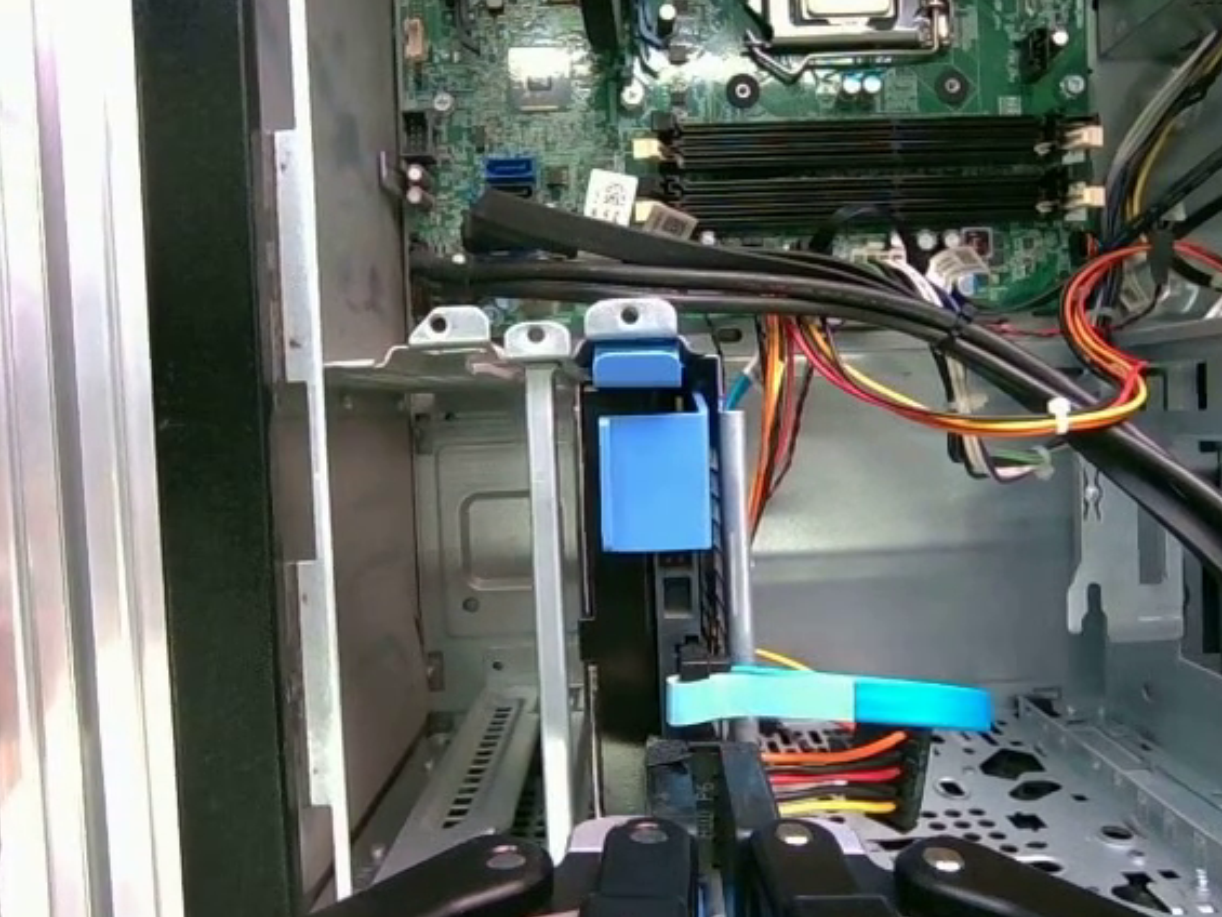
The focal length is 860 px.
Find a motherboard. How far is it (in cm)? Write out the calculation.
Location: (747, 76)
Opposite edges: (403, 107), (1088, 107)
Size in the image = 1088 - 403 = 685 px
Real size ≈ 24.6 cm
Depth = focal length · real size / size in the image = 860 · 24.6 / 685 = 30.9 cm
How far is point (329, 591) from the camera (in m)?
0.155
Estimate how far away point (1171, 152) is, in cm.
31.3
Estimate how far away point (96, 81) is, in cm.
31.2
